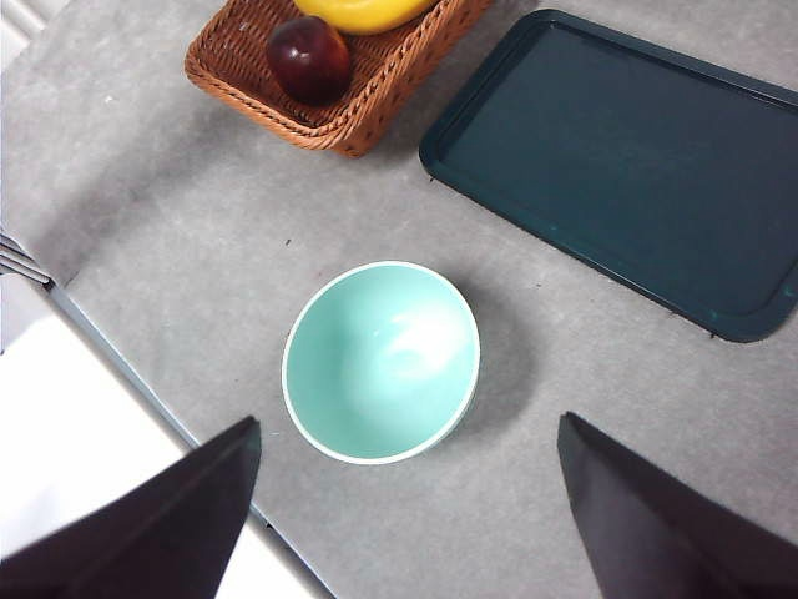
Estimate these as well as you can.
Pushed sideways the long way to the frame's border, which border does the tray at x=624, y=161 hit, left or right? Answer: left
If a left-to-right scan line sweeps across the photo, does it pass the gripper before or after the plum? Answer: after
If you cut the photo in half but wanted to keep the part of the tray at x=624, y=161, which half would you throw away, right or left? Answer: left
